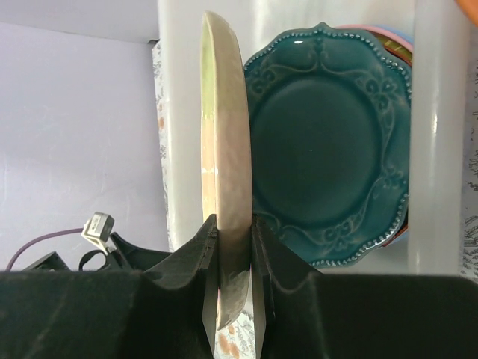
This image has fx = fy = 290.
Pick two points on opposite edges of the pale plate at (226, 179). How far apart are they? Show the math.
Actual size ≈ 13.6 cm
Edge pixels: (221, 18), (231, 321)
Size in the image = √((231 - 221)² + (321 - 18)²) = 303 px
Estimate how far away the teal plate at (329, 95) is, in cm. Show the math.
Actual size ≈ 18.3 cm
Edge pixels: (324, 24), (340, 264)
Size in the image = √((340 - 324)² + (264 - 24)²) = 241 px
Depth = focal length × actual size / size in the image = 290 × 18.3 / 241 = 22.0 cm
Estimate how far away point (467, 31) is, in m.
0.109
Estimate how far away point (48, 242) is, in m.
0.657
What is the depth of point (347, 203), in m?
0.234
